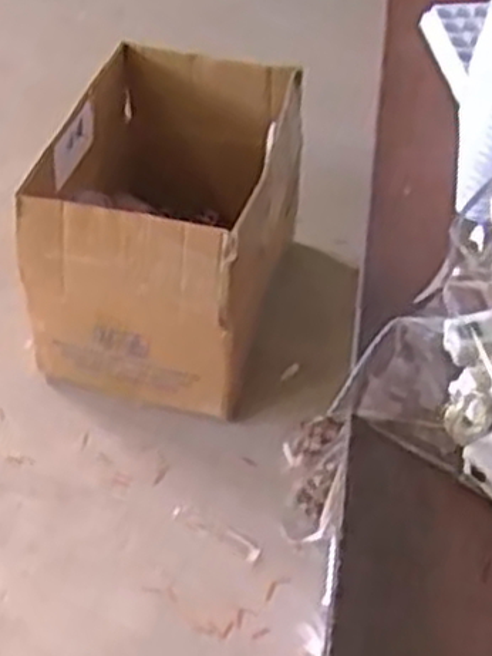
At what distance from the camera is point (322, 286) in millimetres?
1493

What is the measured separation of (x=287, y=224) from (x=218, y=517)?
1.359ft

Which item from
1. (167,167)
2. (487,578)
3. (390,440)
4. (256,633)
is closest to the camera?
(487,578)

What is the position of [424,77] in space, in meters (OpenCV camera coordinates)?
(0.106, -0.149, 0.589)

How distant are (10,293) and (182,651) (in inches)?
24.02

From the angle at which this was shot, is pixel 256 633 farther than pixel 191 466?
No

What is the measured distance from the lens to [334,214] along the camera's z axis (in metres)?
1.905

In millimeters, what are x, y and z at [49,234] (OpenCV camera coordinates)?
(-235, -111, 1167)

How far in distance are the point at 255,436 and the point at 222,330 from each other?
0.195 meters

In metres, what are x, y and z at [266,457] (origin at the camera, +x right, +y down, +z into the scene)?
(0.025, 0.163, 1.289)

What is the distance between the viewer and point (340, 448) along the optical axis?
1196 millimetres

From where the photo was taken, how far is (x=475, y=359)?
16.78 inches

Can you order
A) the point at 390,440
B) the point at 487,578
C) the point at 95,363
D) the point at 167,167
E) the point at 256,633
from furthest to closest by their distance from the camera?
the point at 167,167, the point at 95,363, the point at 256,633, the point at 390,440, the point at 487,578

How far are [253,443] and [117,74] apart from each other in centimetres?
53.3

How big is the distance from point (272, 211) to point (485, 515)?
38.00 inches

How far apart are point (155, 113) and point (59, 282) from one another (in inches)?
13.01

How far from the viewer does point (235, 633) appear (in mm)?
1122

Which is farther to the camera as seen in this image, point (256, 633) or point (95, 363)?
point (95, 363)

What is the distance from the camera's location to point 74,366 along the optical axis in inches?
51.41

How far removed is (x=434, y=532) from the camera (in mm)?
384

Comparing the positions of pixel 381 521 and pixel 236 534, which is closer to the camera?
pixel 381 521

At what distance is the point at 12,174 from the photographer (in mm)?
1592

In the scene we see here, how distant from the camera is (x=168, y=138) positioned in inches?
55.74
